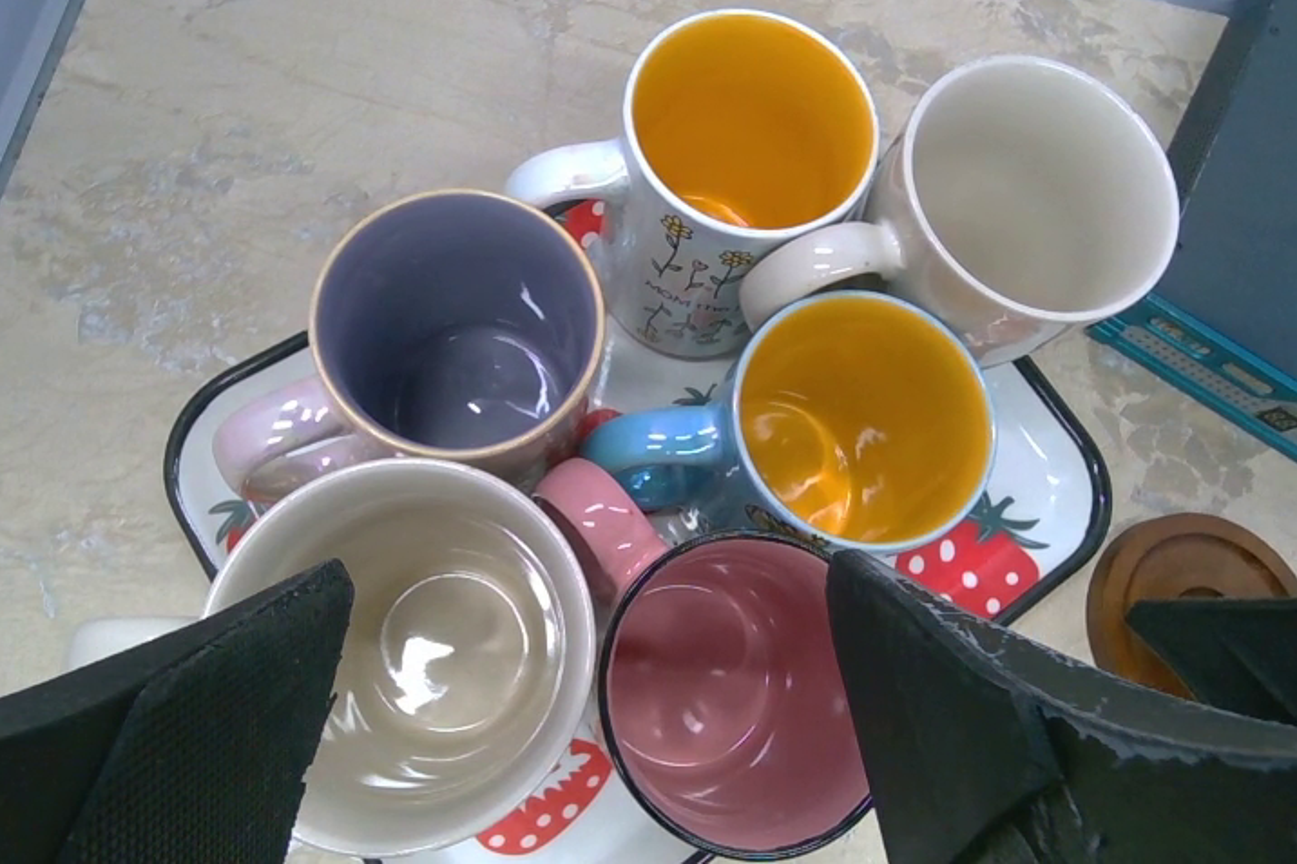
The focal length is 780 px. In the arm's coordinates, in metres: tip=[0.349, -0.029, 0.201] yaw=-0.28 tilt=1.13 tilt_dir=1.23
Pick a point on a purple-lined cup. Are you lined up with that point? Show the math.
Purple-lined cup: pixel (455, 316)
Spot straight below the gripper: (578, 594)
Error right in the picture: about -0.045 m
Error up in the picture: about 0.118 m
Picture right, in the arm's axes = (cos(yaw), sin(yaw)) = (cos(-0.28), sin(-0.28)) = (0.961, -0.276)
Picture up, in the arm's axes = (-sin(yaw), cos(yaw)) = (0.276, 0.961)
Move = error right * picture right + error up * picture up = -0.045 * (0.961, -0.276) + 0.118 * (0.276, 0.961) = (-0.011, 0.126) m
Goal = tip + move = (0.349, -0.029) + (-0.011, 0.126) = (0.338, 0.097) m
Length of the move = sqrt((-0.011)^2 + 0.126^2) = 0.126 m
Lined up (within 0.02 m)? 0.126 >= 0.02, so no
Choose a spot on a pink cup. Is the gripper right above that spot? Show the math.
Pink cup: pixel (721, 696)
Spot straight below the gripper: (578, 594)
Error right in the picture: about 0.065 m
Error up in the picture: about -0.027 m
Picture right, in the arm's axes = (cos(yaw), sin(yaw)) = (cos(-0.28), sin(-0.28)) = (0.961, -0.276)
Picture up, in the arm's axes = (-sin(yaw), cos(yaw)) = (0.276, 0.961)
Move = error right * picture right + error up * picture up = 0.065 * (0.961, -0.276) + (-0.027) * (0.276, 0.961) = (0.055, -0.044) m
Goal = tip + move = (0.349, -0.029) + (0.055, -0.044) = (0.404, -0.073) m
Length of the move = sqrt(0.055^2 + (-0.044)^2) = 0.070 m
Lined up (within 0.02 m)? 0.070 >= 0.02, so no
